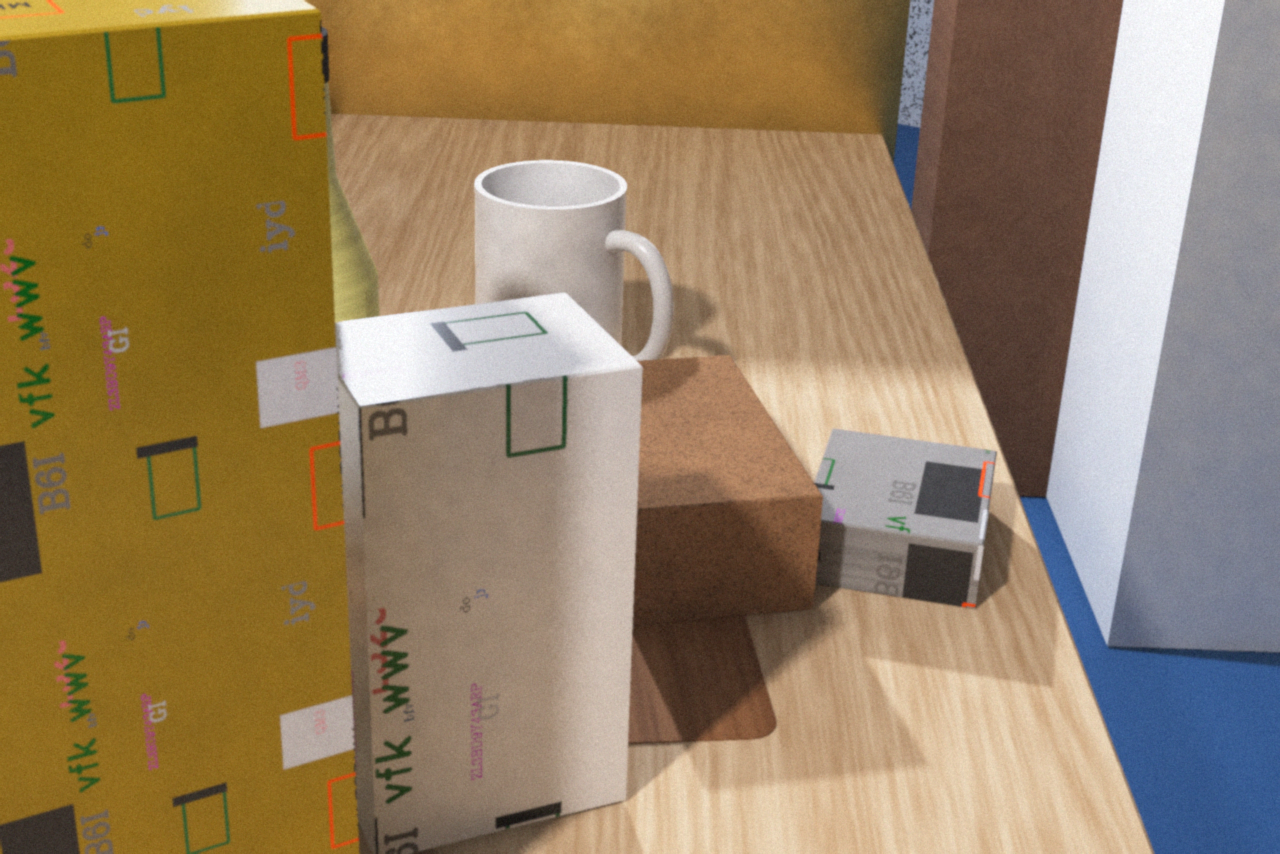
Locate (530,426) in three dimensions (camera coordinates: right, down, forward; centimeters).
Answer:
(-3.3, 0.0, 52.7)

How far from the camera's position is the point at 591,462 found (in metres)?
0.542

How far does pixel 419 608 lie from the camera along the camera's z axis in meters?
0.539

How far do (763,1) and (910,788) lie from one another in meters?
0.811

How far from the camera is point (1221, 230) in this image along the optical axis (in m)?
1.814

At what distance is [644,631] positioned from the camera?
0.705 m

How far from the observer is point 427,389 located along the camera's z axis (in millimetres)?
513

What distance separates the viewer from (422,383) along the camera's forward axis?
0.517 meters

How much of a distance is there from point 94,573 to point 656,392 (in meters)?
0.386

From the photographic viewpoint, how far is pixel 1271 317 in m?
1.856

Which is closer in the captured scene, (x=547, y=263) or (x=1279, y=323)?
(x=547, y=263)

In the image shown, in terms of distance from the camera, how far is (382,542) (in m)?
0.523

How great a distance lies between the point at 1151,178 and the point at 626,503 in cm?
152.1

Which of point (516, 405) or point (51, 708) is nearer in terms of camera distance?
point (51, 708)

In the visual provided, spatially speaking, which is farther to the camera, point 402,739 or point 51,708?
point 402,739

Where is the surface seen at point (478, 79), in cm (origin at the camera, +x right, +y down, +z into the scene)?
(-12.2, -26.3, 132.8)

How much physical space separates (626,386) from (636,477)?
0.033 metres
